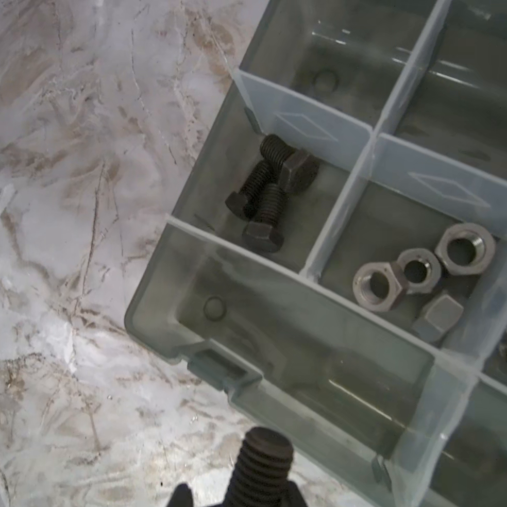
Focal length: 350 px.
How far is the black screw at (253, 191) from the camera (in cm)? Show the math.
Actual size ≈ 3.4 cm
Endpoints: (234, 213), (273, 169)
Apparent size = √((273 - 234)² + (213 - 169)²) = 59 px
Distance = focal length · actual size / apparent size = 350 · 3.4 / 59 = 20.2 cm
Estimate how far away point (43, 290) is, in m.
0.262
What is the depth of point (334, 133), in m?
0.163
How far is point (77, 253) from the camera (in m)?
0.254
